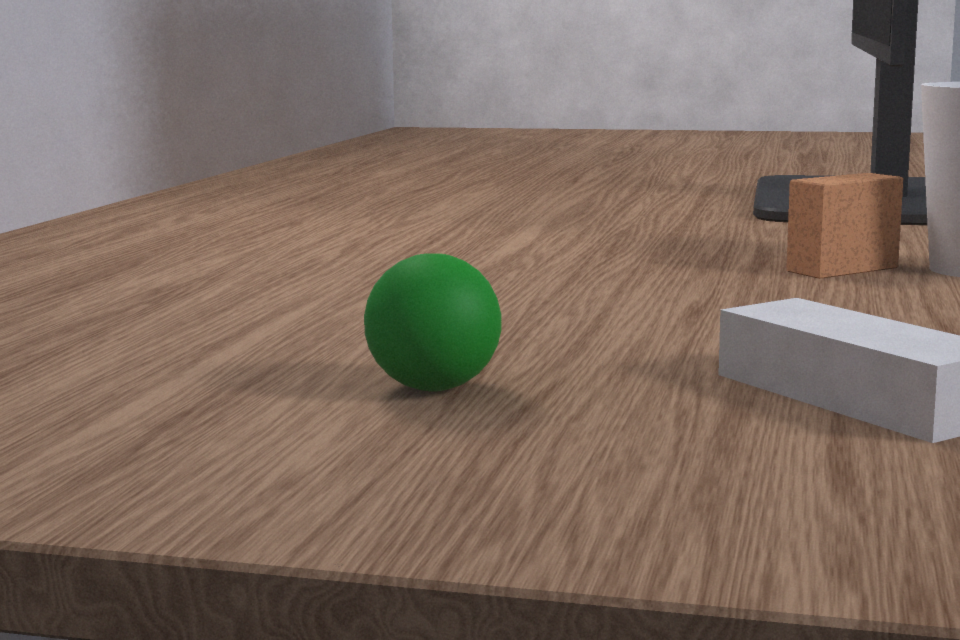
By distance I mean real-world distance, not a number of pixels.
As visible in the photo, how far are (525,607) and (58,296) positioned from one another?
478mm

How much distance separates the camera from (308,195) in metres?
1.19

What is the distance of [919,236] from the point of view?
0.95 m

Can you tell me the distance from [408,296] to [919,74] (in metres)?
1.34

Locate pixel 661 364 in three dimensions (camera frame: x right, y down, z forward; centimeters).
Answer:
(8.0, 2.0, 61.3)

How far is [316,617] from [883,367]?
24.0 cm

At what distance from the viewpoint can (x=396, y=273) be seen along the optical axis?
556 mm

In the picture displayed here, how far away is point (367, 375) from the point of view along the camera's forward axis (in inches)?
23.61

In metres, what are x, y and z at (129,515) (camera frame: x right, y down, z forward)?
(-0.110, 0.061, 0.435)

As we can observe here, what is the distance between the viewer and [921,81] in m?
1.72

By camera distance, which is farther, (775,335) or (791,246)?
(791,246)

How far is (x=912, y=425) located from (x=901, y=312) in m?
0.22

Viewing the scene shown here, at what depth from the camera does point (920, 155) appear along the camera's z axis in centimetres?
146.5

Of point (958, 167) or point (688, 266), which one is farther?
point (688, 266)

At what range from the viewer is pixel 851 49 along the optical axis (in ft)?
5.67

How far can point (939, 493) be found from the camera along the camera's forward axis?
447 mm

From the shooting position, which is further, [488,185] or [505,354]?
[488,185]

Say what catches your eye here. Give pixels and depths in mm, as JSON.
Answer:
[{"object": "block", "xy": [847, 364], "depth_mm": 530}, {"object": "ball", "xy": [432, 322], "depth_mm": 543}]
